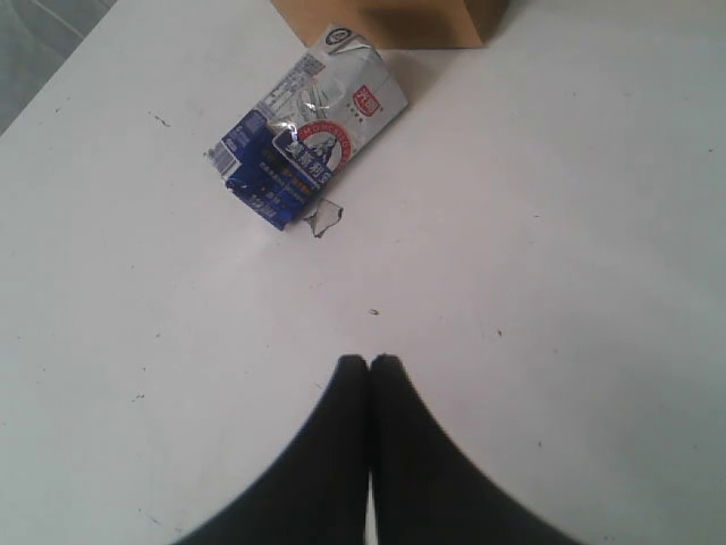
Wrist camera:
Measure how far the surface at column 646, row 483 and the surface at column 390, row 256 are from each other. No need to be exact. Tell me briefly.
About 13 cm.
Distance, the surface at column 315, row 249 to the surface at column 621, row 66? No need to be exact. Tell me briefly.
16 cm
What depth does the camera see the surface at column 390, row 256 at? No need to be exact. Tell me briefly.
Estimated at 25 cm.
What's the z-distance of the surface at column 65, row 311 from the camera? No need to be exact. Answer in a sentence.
The camera is 37 cm from the surface at column 65, row 311.
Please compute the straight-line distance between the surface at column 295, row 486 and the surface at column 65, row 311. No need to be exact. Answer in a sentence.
The distance is about 35 cm.
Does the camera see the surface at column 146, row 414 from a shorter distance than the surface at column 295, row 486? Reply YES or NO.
NO
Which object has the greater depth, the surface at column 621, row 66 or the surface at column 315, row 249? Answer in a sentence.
It would be the surface at column 315, row 249.
